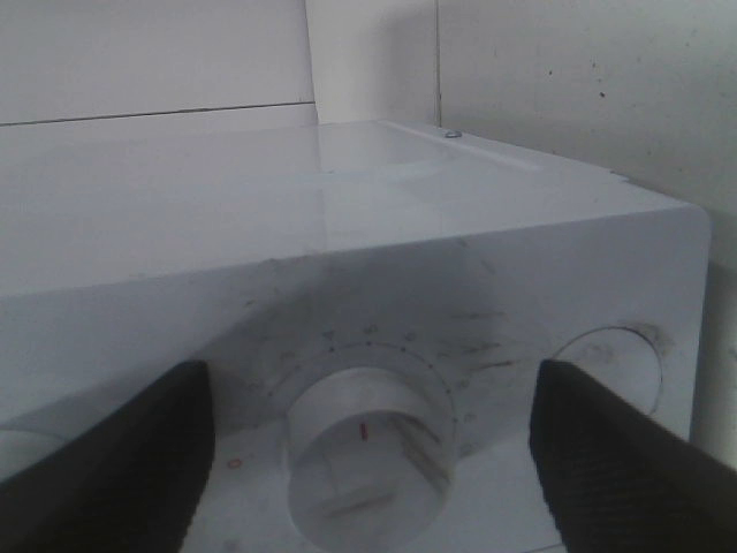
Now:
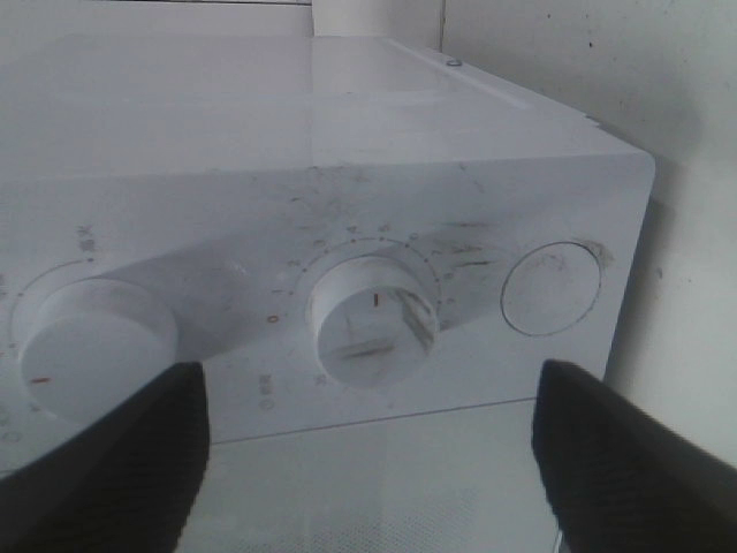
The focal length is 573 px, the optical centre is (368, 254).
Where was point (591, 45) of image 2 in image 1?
[603, 95]
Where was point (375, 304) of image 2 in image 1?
[364, 438]
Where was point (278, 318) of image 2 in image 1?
[241, 462]
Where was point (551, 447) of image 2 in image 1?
on the gripper
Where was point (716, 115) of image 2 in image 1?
out of view
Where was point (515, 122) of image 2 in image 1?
[525, 186]
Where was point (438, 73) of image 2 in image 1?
[434, 145]
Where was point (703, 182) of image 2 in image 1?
out of view
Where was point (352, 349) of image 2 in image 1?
[340, 501]
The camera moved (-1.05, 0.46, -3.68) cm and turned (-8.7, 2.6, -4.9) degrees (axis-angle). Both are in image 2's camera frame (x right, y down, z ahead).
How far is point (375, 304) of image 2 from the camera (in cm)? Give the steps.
Match in image 1: (364, 438)
Lens distortion: small
Without the rotation = (364, 438) rotated by (8.7, -2.6, 4.9) degrees = (327, 344)
Disparity in x = 327 - 375 = -48 px
Pixels from centre = 327 - 368 = -41 px
Depth = (focal length * move right - pixels from centre * move ahead) / disparity = (573 * (-1.05) - (-41) * (-3.68)) / (-48) = (-601.65 - 150.88) / (-48) = -752.53 / (-48) = 15.7 cm
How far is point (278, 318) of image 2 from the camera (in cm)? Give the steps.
Match in image 1: (241, 462)
Lens distortion: small
Without the rotation = (241, 462) rotated by (8.7, -2.6, 4.9) degrees = (206, 358)
Disparity in x = 206 - 278 = -72 px
Pixels from centre = 206 - 368 = -162 px
Depth = (focal length * move right - pixels from centre * move ahead) / disparity = (573 * (-1.05) - (-162) * (-3.68)) / (-72) = (-601.65 - 596.16) / (-72) = -1197.81 / (-72) = 16.6 cm
